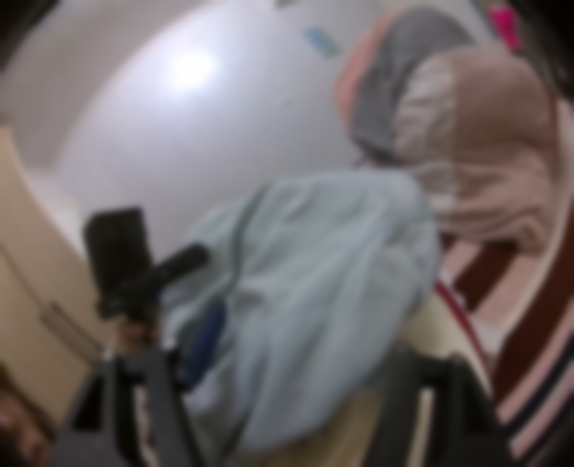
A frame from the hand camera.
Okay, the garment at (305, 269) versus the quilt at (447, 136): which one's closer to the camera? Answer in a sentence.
Comparing the garment at (305, 269) and the quilt at (447, 136), the smaller distance from the camera belongs to the garment.
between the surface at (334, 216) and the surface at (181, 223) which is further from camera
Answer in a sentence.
Between the surface at (334, 216) and the surface at (181, 223), the greater distance from the camera belongs to the surface at (181, 223).
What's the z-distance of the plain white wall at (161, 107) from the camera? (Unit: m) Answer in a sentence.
Along the camera's viewing axis, the plain white wall at (161, 107) is 1.50m out.
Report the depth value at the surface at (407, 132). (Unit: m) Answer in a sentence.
The surface at (407, 132) sits 0.35m from the camera.
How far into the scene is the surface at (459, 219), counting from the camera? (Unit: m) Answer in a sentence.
The distance from the camera to the surface at (459, 219) is 0.32m.
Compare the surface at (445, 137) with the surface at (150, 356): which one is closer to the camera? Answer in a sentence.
Comparing the surface at (445, 137) and the surface at (150, 356), the smaller distance from the camera belongs to the surface at (150, 356).
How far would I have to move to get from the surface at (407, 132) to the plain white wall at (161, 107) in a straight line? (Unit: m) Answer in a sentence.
In the real scene, the surface at (407, 132) and the plain white wall at (161, 107) are separated by 2.04m, point to point.
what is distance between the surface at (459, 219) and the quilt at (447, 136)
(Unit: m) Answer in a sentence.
The vector from the surface at (459, 219) to the quilt at (447, 136) has a length of 0.16m.
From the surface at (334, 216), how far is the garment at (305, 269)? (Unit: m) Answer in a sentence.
The vector from the surface at (334, 216) to the garment at (305, 269) has a length of 0.04m.
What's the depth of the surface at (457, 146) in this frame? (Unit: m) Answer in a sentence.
From the viewpoint of this photo, the surface at (457, 146) is 0.28m away.
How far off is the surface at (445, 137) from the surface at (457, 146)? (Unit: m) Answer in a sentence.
The direct distance between the surface at (457, 146) and the surface at (445, 137) works out to 0.03m.
